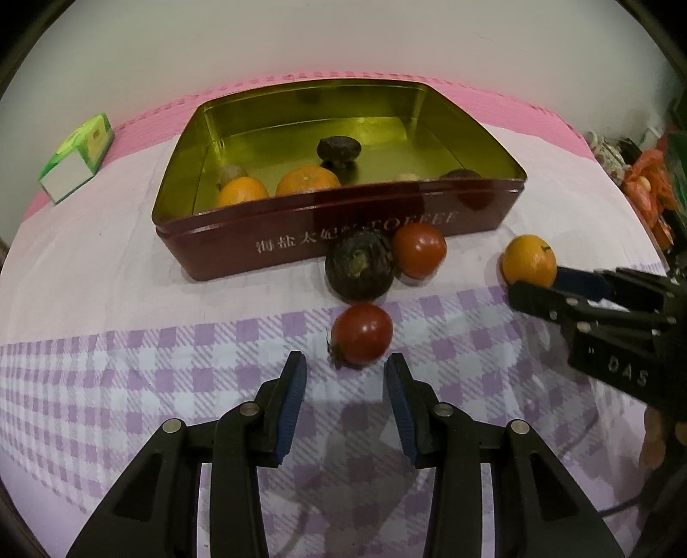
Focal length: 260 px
<question>Of the maroon tin at (x=301, y=232) and the red tomato at (x=362, y=335), is the latter farther from the camera? (Y/N)</question>
<answer>N</answer>
<question>camera to point (x=203, y=425) distance pls</question>
<answer>71 mm</answer>
<question>Give the depth of the dark wrinkled fruit at (x=360, y=266) relative to the camera.</question>
<answer>131 mm</answer>
<question>camera to point (x=368, y=438) distance pls</question>
<answer>112 mm</answer>
